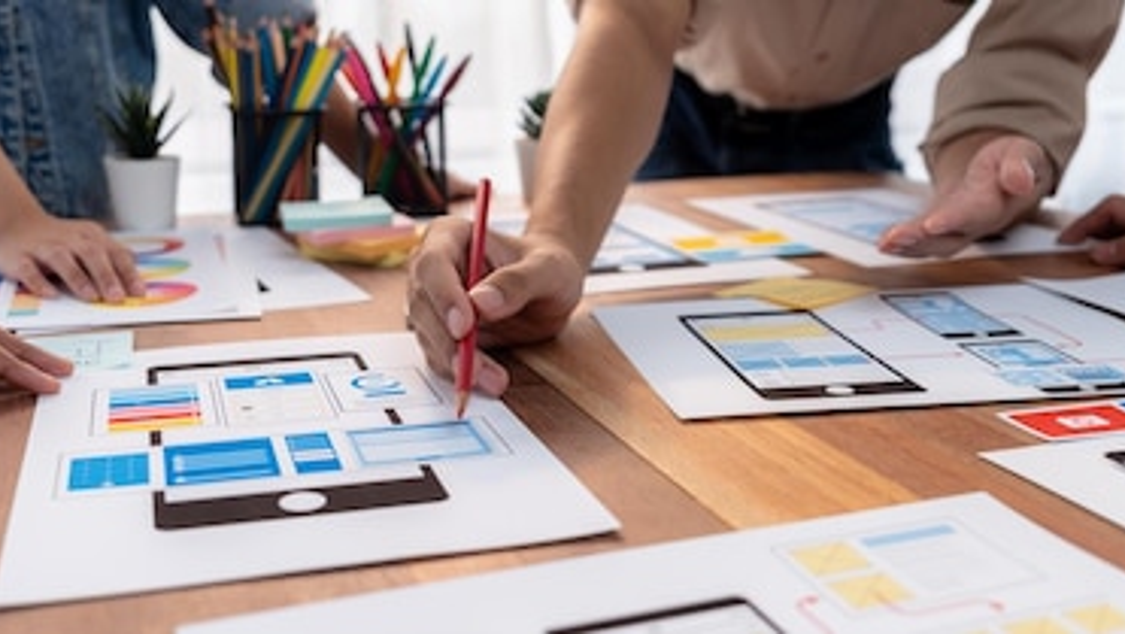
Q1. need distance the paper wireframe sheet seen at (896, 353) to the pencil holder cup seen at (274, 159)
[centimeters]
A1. Approx. 56.9 cm.

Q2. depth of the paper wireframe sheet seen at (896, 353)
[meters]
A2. Approx. 0.992 m.

